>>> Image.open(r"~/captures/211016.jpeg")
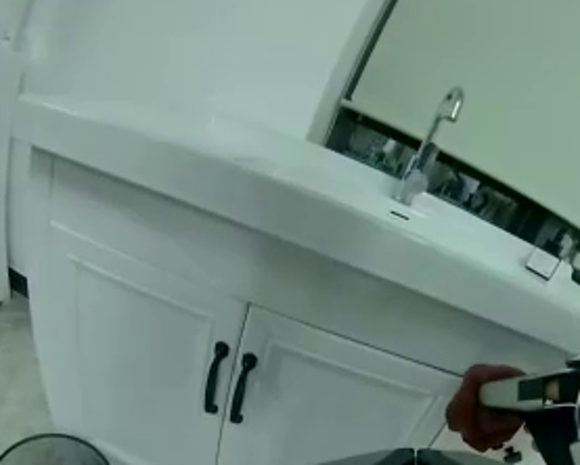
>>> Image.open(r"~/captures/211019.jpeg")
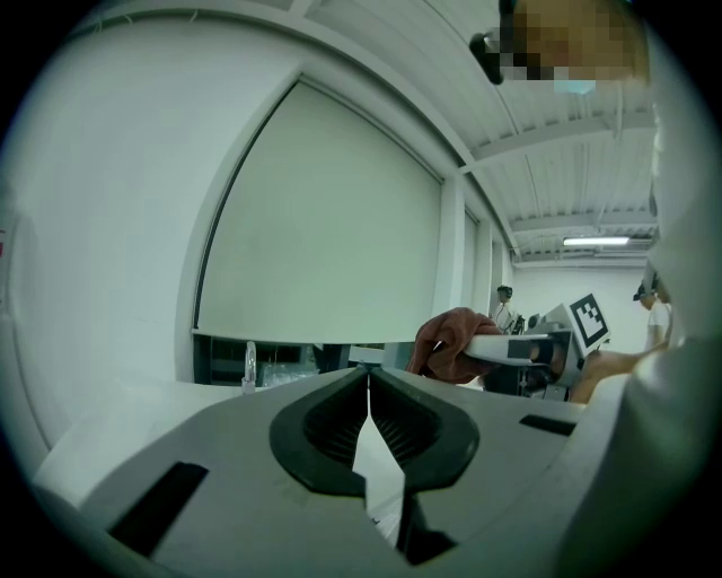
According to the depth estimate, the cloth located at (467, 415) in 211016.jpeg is 23 centimetres from the camera.
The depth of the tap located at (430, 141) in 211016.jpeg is 59 centimetres.
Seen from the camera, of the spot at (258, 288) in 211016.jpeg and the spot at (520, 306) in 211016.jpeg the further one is the spot at (258, 288) in 211016.jpeg.
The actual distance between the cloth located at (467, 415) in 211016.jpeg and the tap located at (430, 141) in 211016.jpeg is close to 52 centimetres.
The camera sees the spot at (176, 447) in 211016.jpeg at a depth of 45 centimetres.
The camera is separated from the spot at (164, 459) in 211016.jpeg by 47 centimetres.
